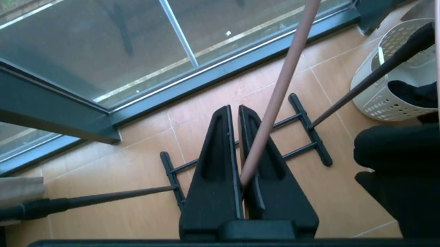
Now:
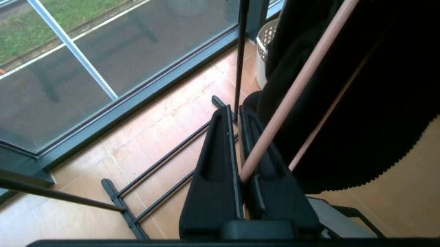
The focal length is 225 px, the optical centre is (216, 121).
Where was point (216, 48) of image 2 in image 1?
[312, 31]
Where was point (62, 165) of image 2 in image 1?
[128, 124]
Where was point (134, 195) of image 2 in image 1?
[187, 175]
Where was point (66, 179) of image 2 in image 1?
[130, 139]
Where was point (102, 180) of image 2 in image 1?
[161, 153]
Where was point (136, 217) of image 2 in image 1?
[185, 197]
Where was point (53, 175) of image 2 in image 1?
[120, 132]
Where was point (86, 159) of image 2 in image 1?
[149, 125]
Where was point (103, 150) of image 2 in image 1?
[166, 121]
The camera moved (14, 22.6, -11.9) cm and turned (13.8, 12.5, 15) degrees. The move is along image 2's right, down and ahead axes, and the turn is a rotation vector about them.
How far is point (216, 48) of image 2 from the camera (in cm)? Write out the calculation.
Match in image 1: (312, 31)
Lens distortion: small
Without the rotation = (312, 31) rotated by (-13.8, -12.5, -15) degrees = (238, 79)
Disparity in y = 79 - 48 = 31 px
Pixels from centre = 79 - 121 = -42 px
Depth = (focal length * move down - pixels from centre * move ahead) / disparity = (225 * 22.6 - (-42) * (-11.9)) / 31 = (5085 - 499.8) / 31 = 4585.2 / 31 = 147.9 cm
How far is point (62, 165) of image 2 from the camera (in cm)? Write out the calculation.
Match in image 1: (128, 124)
Lens distortion: small
Without the rotation = (128, 124) rotated by (-13.8, -12.5, -15) degrees = (72, 217)
Disparity in y = 217 - 165 = 52 px
Pixels from centre = 217 - 121 = 96 px
Depth = (focal length * move down - pixels from centre * move ahead) / disparity = (225 * 22.6 - 96 * (-11.9)) / 52 = (5085 - (-1142.4)) / 52 = 6227.4 / 52 = 119.8 cm
